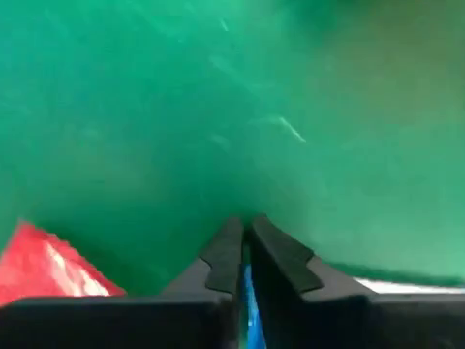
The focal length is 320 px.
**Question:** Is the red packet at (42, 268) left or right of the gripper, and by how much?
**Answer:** My estimate is 6.7 centimeters left.

